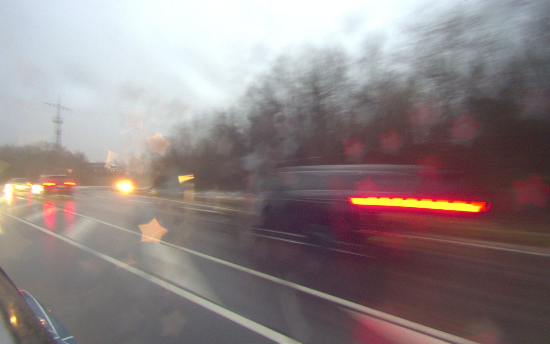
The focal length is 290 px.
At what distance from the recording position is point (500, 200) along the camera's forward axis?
338cm

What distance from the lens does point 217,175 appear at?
24004 mm

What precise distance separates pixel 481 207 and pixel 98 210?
546 inches

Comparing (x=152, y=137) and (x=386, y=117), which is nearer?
(x=386, y=117)

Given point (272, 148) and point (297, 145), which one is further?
point (272, 148)

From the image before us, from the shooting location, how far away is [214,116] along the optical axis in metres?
26.7

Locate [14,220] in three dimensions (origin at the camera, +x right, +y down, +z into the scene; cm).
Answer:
(-904, 169, 1008)

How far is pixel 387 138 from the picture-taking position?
51.6 feet

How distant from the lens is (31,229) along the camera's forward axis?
8.39 m

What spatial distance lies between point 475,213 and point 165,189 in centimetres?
3154

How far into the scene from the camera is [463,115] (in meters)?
11.3

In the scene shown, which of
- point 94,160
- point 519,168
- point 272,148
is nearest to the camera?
point 519,168

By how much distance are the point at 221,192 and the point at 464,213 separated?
19721mm

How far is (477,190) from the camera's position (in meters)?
3.57

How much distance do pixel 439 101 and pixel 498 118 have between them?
9.76ft

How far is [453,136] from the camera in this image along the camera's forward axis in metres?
11.7

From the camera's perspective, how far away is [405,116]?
511 inches

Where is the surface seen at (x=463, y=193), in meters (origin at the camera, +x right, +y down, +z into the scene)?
(2.45, 0.27, 3.64)

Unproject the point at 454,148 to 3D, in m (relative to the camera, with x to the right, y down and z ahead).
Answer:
(7.56, -0.88, 11.78)

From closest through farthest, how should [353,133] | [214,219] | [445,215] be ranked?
[445,215] < [353,133] < [214,219]

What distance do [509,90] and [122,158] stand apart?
152 ft

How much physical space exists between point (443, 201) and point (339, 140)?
43.5ft

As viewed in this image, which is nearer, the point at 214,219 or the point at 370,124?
the point at 370,124
